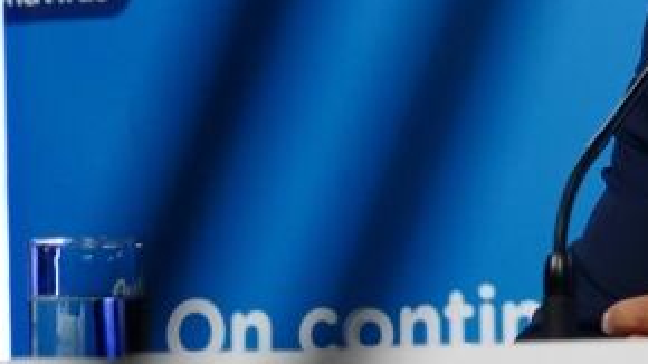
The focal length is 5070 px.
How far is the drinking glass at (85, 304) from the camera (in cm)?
450.0
